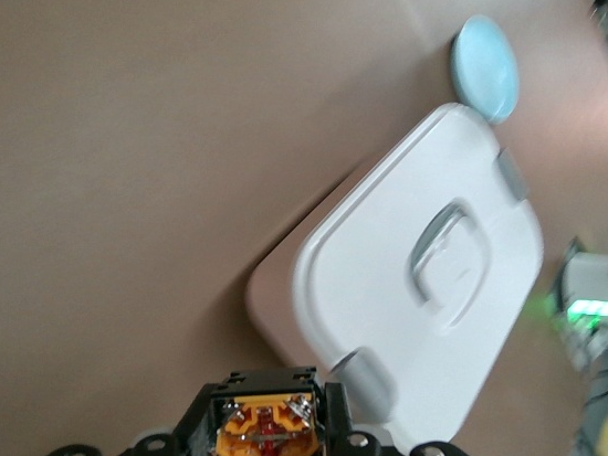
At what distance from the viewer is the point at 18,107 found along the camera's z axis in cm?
36.3

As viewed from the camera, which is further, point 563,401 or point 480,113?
point 563,401

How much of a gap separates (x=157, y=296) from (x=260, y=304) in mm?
100

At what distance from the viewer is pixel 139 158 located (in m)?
0.42

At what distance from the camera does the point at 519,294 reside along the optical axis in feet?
1.56

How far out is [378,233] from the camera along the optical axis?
36.4 cm

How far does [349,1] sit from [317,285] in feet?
1.57

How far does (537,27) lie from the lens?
988 millimetres

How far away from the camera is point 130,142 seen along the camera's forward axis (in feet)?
1.36

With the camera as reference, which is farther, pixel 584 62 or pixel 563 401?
pixel 584 62

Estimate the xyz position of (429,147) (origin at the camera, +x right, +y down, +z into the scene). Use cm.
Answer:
(12.4, -7.9, 42.6)

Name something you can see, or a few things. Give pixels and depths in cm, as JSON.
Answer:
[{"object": "switch", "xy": [268, 437], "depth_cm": 13.4}, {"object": "box", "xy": [428, 275], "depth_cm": 39.2}]

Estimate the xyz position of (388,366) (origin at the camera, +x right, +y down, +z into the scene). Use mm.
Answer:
(69, 113, 345)

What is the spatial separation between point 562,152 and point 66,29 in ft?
3.25

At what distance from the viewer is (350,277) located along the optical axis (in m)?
0.34

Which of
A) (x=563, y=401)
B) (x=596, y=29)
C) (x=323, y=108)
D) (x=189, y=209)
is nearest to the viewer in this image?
(x=189, y=209)

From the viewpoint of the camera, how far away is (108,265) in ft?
1.27

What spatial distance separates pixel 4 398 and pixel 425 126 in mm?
444
